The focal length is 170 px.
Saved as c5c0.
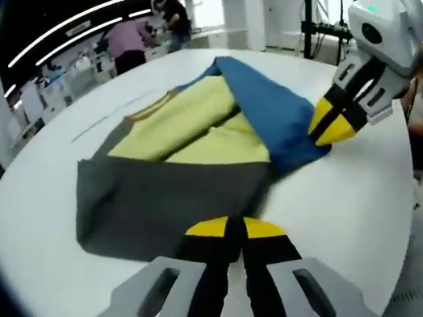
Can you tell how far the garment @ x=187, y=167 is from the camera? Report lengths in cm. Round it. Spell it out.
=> Seventeen centimetres.
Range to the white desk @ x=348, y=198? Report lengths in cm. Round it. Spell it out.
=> Twelve centimetres.
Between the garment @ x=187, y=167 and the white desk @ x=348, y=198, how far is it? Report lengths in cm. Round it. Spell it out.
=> Sixteen centimetres.
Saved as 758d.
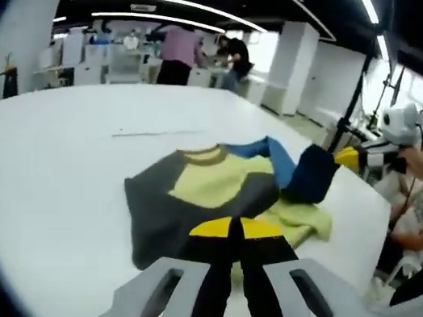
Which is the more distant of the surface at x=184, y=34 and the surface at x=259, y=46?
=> The surface at x=259, y=46.
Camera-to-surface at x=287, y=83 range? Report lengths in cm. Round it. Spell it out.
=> Three hundred seventy-three centimetres.
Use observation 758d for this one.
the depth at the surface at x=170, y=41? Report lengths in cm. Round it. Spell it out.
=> One hundred seventy centimetres.
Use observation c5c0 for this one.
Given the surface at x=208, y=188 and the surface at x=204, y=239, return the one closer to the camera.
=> The surface at x=204, y=239.
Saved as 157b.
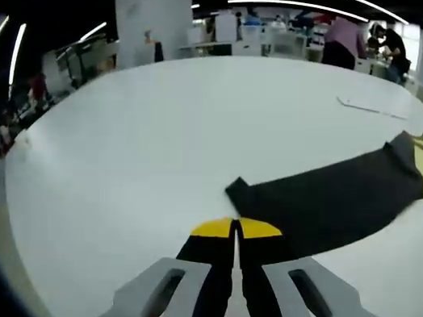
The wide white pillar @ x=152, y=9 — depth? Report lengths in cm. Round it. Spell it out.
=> One hundred sixty-seven centimetres.
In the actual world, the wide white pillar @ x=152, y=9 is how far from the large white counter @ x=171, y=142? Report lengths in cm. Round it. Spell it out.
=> Two hundred sixty-seven centimetres.
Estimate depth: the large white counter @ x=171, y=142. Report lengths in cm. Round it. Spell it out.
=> Twenty-eight centimetres.
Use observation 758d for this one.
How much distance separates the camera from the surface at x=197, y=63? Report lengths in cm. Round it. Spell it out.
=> Two hundred thirteen centimetres.
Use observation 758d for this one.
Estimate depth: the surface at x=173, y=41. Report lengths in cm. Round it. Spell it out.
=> One hundred sixty-seven centimetres.
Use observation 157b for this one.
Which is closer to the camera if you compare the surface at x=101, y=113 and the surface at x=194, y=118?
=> The surface at x=194, y=118.
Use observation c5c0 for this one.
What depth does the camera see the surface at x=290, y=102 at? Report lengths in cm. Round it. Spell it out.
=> Twenty centimetres.
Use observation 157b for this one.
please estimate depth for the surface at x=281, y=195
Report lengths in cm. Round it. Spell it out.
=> Seventeen centimetres.
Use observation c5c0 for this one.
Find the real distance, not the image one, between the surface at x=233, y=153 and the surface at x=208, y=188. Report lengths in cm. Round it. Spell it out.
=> Six centimetres.
